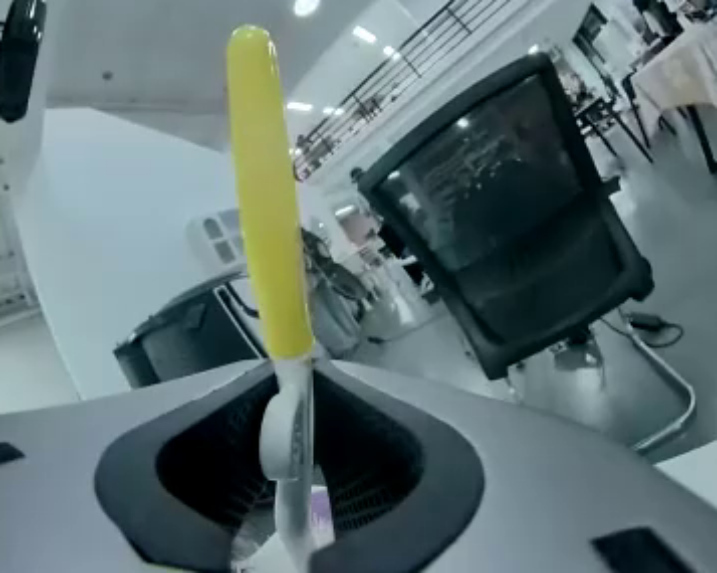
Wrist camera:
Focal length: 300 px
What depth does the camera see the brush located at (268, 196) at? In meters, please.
0.07 metres
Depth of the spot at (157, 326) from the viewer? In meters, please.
1.24 metres
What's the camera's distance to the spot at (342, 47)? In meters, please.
4.75 metres
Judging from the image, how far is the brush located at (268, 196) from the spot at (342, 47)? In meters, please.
6.55 metres
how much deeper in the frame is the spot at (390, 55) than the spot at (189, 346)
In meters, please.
3.42 metres
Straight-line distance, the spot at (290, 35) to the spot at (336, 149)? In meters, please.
2.49 metres
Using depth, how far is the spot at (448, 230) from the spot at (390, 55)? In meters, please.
5.75 metres
